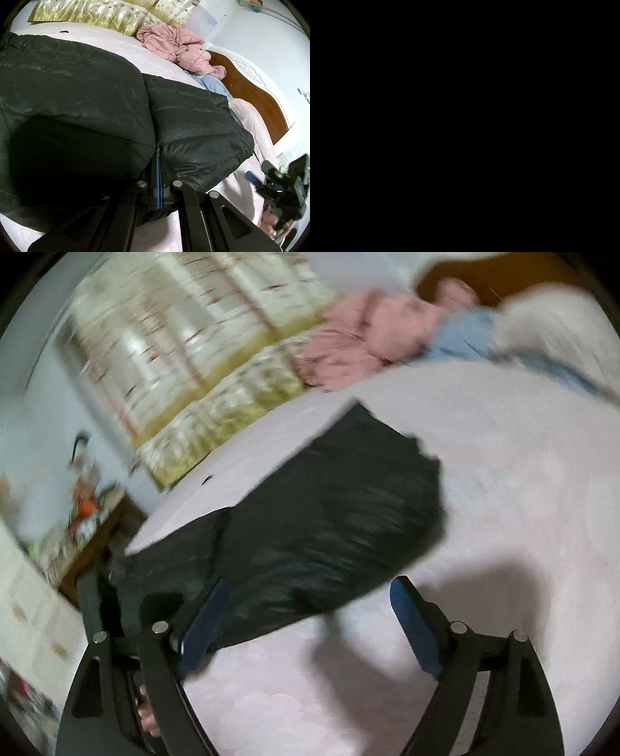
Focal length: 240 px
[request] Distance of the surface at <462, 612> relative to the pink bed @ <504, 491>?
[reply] 119 millimeters.
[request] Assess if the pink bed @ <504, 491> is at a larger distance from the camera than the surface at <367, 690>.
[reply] Yes.
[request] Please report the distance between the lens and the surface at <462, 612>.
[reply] 122 millimeters.
